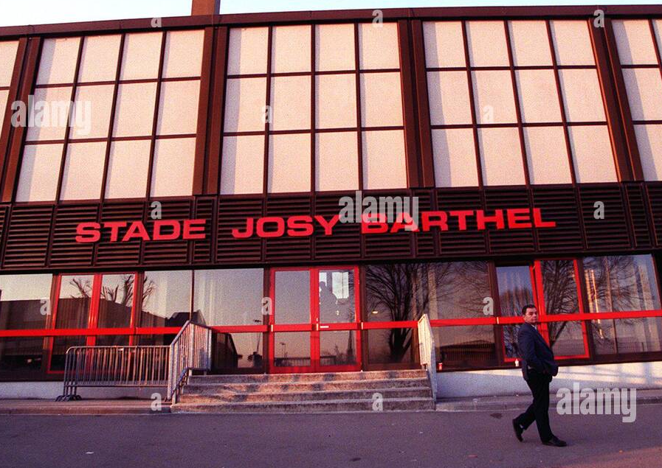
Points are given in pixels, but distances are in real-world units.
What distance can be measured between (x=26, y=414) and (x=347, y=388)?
5.38 meters

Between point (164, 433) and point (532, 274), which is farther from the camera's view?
point (532, 274)

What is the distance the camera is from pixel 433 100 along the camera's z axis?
40.2ft

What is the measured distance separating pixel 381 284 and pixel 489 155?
407 cm

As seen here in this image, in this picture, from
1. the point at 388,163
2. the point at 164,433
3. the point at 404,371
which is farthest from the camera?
the point at 388,163

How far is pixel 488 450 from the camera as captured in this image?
5.51 metres

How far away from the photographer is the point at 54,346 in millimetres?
11525

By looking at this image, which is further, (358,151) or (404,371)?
(358,151)

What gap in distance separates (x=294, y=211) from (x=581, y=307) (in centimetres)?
682

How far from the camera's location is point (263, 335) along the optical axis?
11.1 m

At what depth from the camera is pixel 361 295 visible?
11.1 m

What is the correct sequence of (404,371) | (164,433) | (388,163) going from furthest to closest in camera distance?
(388,163)
(404,371)
(164,433)

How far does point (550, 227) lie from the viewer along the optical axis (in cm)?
1098

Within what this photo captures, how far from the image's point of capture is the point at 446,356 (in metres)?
10.5

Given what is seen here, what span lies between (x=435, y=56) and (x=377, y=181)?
3832 millimetres

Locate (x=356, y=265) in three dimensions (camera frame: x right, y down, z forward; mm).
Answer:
(600, 730, 11364)

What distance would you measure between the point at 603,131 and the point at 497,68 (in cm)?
305

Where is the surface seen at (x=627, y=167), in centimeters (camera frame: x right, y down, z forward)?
(706, -158, 1125)

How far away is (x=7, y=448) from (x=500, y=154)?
416 inches

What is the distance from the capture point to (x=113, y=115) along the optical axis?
12978 millimetres

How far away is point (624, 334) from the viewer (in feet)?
34.0

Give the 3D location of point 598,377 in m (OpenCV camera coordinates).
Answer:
(5.67, 3.05, 9.99)

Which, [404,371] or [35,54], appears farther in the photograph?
[35,54]
